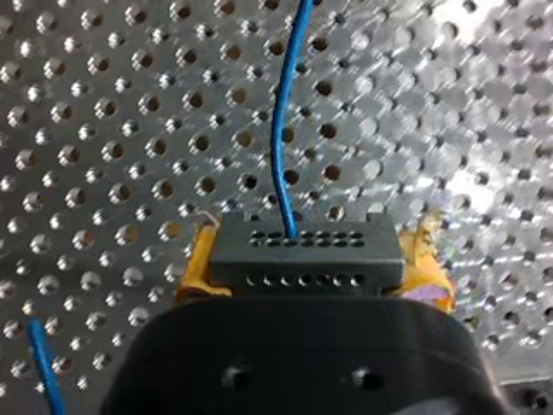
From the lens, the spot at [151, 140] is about 24.8cm away.
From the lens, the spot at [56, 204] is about 25.2cm away.
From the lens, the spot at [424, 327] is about 8.2cm away.
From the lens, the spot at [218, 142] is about 24.7cm away.
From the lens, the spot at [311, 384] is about 7.1cm away.
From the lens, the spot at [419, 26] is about 24.0cm away.
